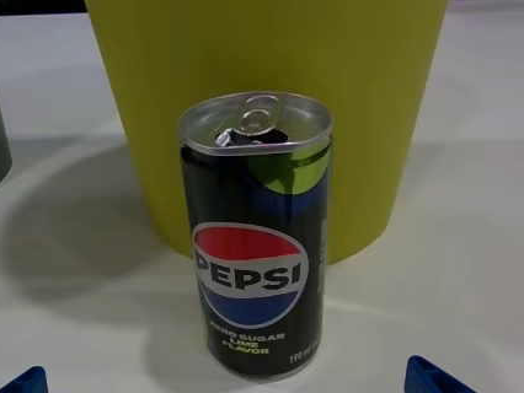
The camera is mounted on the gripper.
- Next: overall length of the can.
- 11.1 cm
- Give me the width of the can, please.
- 4.7 cm
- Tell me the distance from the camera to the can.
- 14.7 cm
